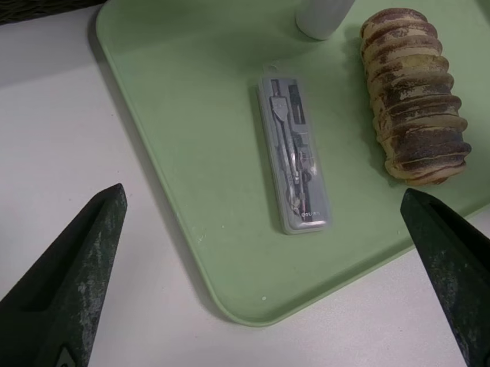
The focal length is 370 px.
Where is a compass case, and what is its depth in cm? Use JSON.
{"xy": [295, 155], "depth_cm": 27.3}
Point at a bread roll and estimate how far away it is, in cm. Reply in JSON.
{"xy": [413, 98], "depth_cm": 27.8}
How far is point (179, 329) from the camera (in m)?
0.241
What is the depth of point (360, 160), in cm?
29.9
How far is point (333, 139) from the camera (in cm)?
29.8
